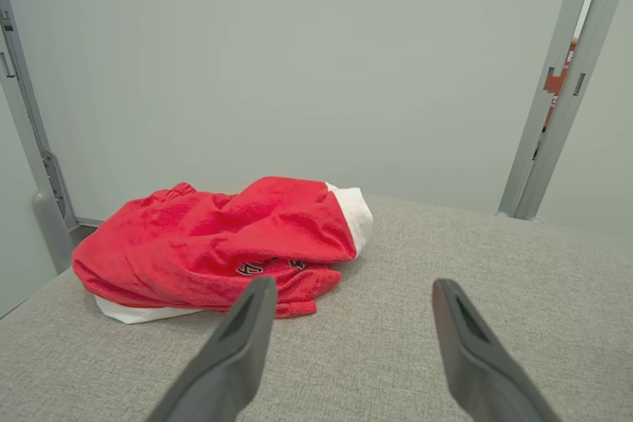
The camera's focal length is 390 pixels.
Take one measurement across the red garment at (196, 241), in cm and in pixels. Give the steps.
Real size ≈ 19.9 cm
Opposite edges: (93, 234), (357, 252)
Apparent size = √((357 − 93)² + (252 − 234)²) = 265 px
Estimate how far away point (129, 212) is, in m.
0.330
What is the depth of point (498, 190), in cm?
74.8
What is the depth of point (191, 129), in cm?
77.8
